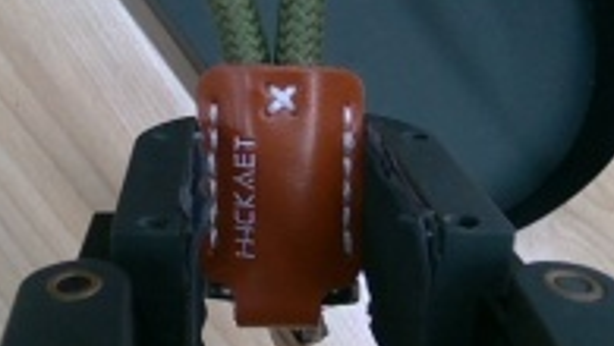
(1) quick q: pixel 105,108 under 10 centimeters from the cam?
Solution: No
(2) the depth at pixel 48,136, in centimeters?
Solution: 24.3 centimeters
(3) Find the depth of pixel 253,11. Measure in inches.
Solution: 3.9 inches
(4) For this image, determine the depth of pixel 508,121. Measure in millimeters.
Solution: 278 millimeters
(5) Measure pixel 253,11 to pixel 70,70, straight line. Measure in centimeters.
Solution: 16.7 centimeters
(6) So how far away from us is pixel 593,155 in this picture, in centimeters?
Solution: 26.5 centimeters
